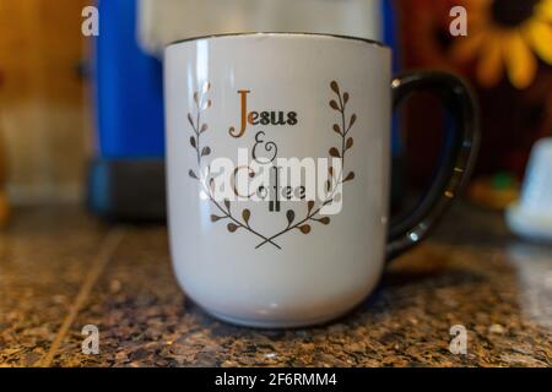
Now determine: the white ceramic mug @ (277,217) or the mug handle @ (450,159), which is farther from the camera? the mug handle
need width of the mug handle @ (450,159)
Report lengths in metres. 0.040 metres
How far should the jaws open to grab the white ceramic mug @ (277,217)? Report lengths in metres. 0.107 metres
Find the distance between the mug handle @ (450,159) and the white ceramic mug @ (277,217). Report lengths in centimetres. 9.2 centimetres
